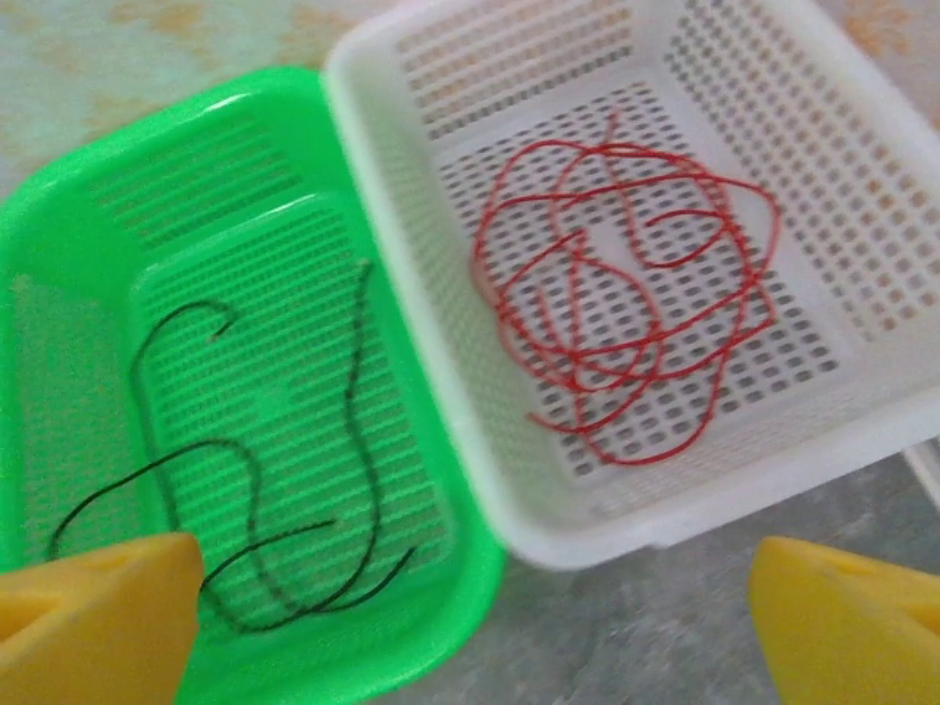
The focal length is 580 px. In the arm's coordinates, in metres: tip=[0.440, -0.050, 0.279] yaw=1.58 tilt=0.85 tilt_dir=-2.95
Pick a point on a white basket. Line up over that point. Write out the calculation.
White basket: pixel (823, 131)
Spot straight below the gripper: (554, 569)
Error right in the picture ≈ 0.159 m
Error up in the picture ≈ 0.226 m
Picture right, in the arm's axes = (cos(yaw), sin(yaw)) = (cos(1.58), sin(1.58)) = (-0.009, 1.000)
Picture up, in the arm's axes = (-sin(yaw), cos(yaw)) = (-1.000, -0.009)
Move = error right · picture right + error up · picture up = 0.159 · (-0.009, 1.000) + 0.226 · (-1.000, -0.009) = (-0.227, 0.157) m
New position = tip + move = (0.440, -0.050) + (-0.227, 0.157) = (0.213, 0.107) m
Length of the move = √((-0.227)² + 0.157²) = 0.276 m
Lined up already (within 0.02 m)? 0.276 ≥ 0.02, so no
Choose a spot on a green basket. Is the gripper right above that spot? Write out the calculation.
Green basket: pixel (147, 141)
Spot straight below the gripper: (554, 569)
Error right in the picture ≈ -0.257 m
Error up in the picture ≈ 0.269 m
Picture right, in the arm's axes = (cos(yaw), sin(yaw)) = (cos(1.58), sin(1.58)) = (-0.009, 1.000)
Picture up, in the arm's axes = (-sin(yaw), cos(yaw)) = (-1.000, -0.009)
Move = error right · picture right + error up · picture up = -0.257 · (-0.009, 1.000) + 0.269 · (-1.000, -0.009) = (-0.267, -0.259) m
New position = tip + move = (0.440, -0.050) + (-0.267, -0.259) = (0.173, -0.309) m
Length of the move = √((-0.267)² + (-0.259)²) = 0.372 m
Lined up (within 0.02 m)? 0.372 ≥ 0.02, so no
